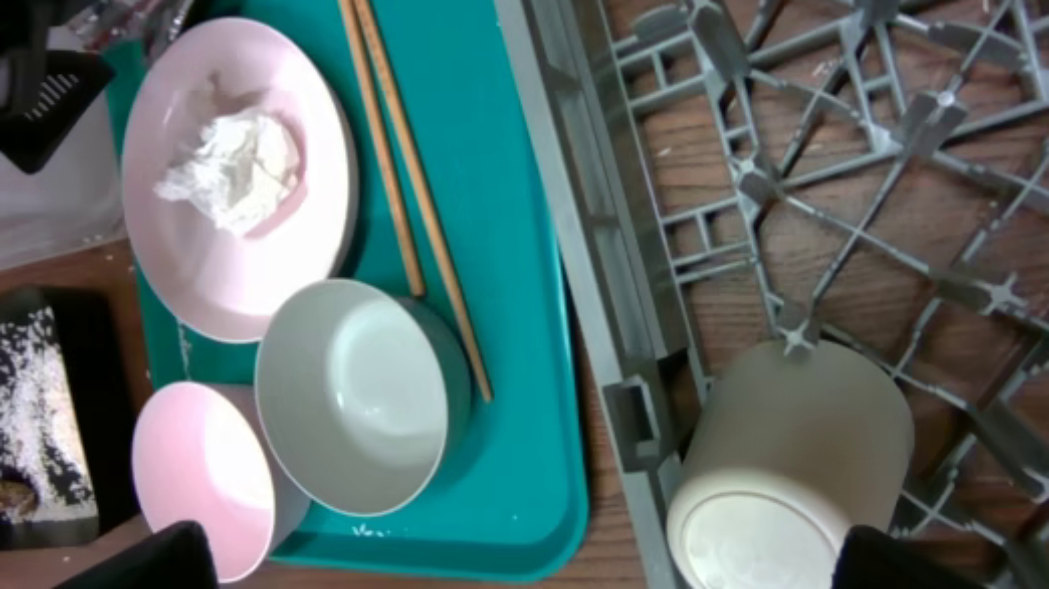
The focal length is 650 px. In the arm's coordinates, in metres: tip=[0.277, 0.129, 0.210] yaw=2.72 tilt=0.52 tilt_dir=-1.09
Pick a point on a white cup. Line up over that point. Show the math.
White cup: pixel (796, 463)
Where the gripper would land: (719, 350)
Offset right in the picture ≈ 0.036 m
Offset up in the picture ≈ -0.014 m
Picture right, in the arm's axes = (cos(yaw), sin(yaw)) = (cos(2.72), sin(2.72)) = (-0.912, 0.409)
Picture up, in the arm's axes = (-sin(yaw), cos(yaw)) = (-0.409, -0.912)
Move = offset right × picture right + offset up × picture up = 0.036 × (-0.912, 0.409) + (-0.014) × (-0.409, -0.912) = (-0.027, 0.027) m
Goal = tip + move = (0.277, 0.129) + (-0.027, 0.027) = (0.250, 0.156) m
Length of the move = √((-0.027)² + 0.027²) = 0.038 m
Lined up to begin with (within 0.02 m)? 0.038 ≥ 0.02, so no
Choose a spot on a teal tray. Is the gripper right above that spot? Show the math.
Teal tray: pixel (493, 523)
Where the gripper would land: (719, 350)
Offset right in the picture ≈ -0.114 m
Offset up in the picture ≈ -0.104 m
Picture right, in the arm's axes = (cos(yaw), sin(yaw)) = (cos(2.72), sin(2.72)) = (-0.912, 0.409)
Picture up, in the arm's axes = (-sin(yaw), cos(yaw)) = (-0.409, -0.912)
Move = offset right × picture right + offset up × picture up = -0.114 × (-0.912, 0.409) + (-0.104) × (-0.409, -0.912) = (0.147, 0.048) m
Goal = tip + move = (0.277, 0.129) + (0.147, 0.048) = (0.424, 0.177) m
Length of the move = √(0.147² + 0.048²) = 0.155 m
Lined up (within 0.02 m)? 0.155 ≥ 0.02, so no
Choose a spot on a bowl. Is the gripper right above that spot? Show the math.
Bowl: pixel (226, 276)
Where the gripper would land: (719, 350)
Offset right in the picture ≈ -0.299 m
Offset up in the picture ≈ 0.024 m
Picture right, in the arm's axes = (cos(yaw), sin(yaw)) = (cos(2.72), sin(2.72)) = (-0.912, 0.409)
Picture up, in the arm's axes = (-sin(yaw), cos(yaw)) = (-0.409, -0.912)
Move = offset right × picture right + offset up × picture up = -0.299 × (-0.912, 0.409) + 0.024 × (-0.409, -0.912) = (0.263, -0.144) m
Goal = tip + move = (0.277, 0.129) + (0.263, -0.144) = (0.540, -0.015) m
Length of the move = √(0.263² + (-0.144)²) = 0.300 m
Lined up (within 0.02 m)? 0.300 ≥ 0.02, so no
